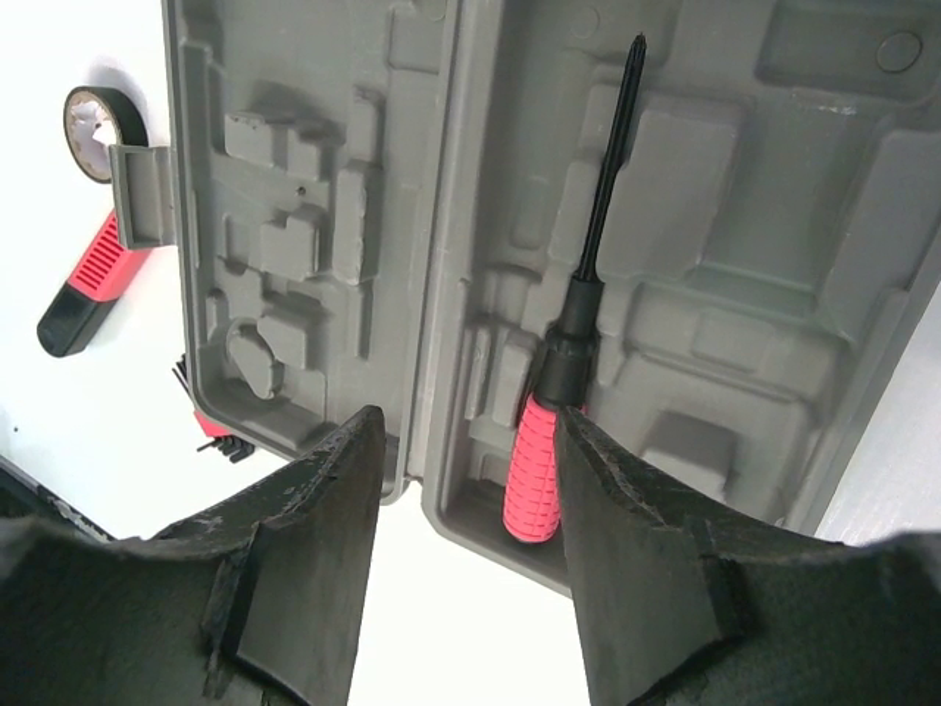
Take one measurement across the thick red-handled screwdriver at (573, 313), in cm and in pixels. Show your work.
True span ≈ 15.8 cm
Endpoints: (523, 540), (635, 39)
Apparent span = √((635 - 523)² + (540 - 39)²) = 513 px
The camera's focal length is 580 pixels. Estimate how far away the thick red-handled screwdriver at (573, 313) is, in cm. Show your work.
Distance from the camera = focal length × true span / apparent span = 580 × 15.8 / 513 = 17.9 cm
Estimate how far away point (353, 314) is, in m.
0.23
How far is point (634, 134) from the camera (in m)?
0.16
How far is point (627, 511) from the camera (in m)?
0.08
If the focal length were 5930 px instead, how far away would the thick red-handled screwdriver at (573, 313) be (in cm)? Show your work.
Distance from the camera = focal length × true span / apparent span = 5930 × 15.8 / 513 = 182.6 cm
